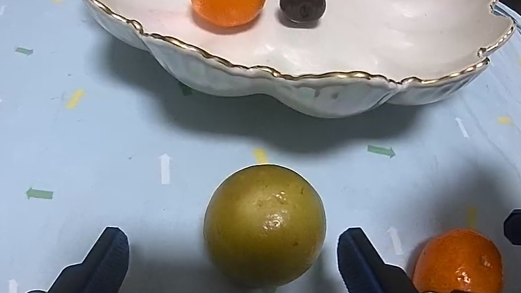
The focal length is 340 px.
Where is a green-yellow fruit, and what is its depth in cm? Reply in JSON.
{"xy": [264, 224], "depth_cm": 11.1}
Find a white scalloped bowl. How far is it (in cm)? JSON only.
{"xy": [431, 87], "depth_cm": 12.5}
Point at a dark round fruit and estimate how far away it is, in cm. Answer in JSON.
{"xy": [302, 4], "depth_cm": 19.5}
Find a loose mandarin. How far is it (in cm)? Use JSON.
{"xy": [459, 263], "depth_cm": 11.0}
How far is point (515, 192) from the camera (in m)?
0.161
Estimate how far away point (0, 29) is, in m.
0.211
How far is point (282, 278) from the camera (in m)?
0.116
